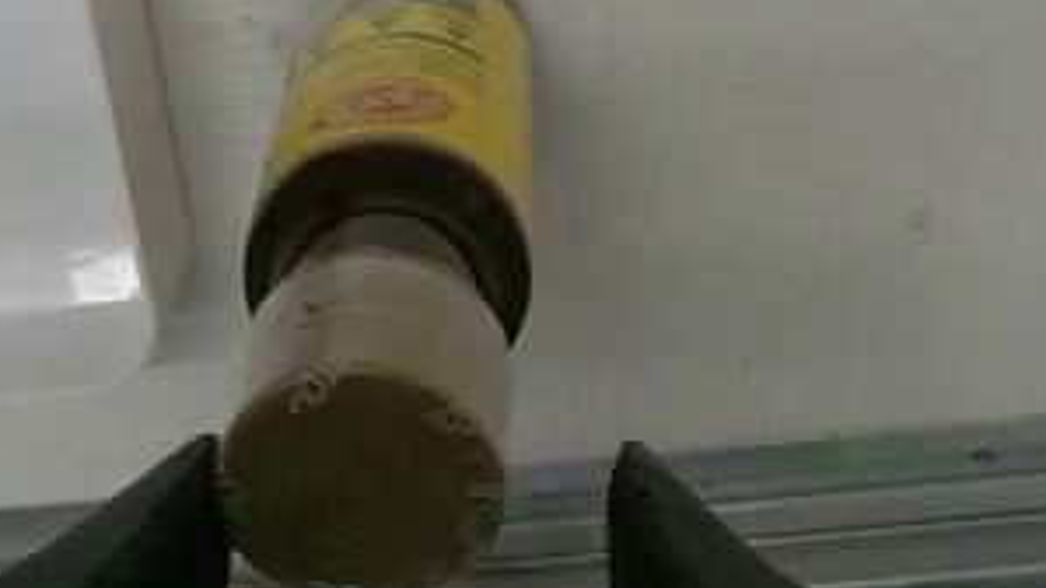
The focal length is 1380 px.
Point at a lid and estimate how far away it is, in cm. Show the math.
Pixel: (362, 474)
Endpoints: (241, 419), (503, 429)
Size in pixels = √((503 − 241)² + (429 − 419)²) = 262 px
True size ≈ 2.4 cm
Distance from the camera = focal length × true size ÷ size in pixels = 1380 × 2.4 ÷ 262 = 12.6 cm
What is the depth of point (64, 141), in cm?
26.7
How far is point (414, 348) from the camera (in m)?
0.126
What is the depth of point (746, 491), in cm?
31.2
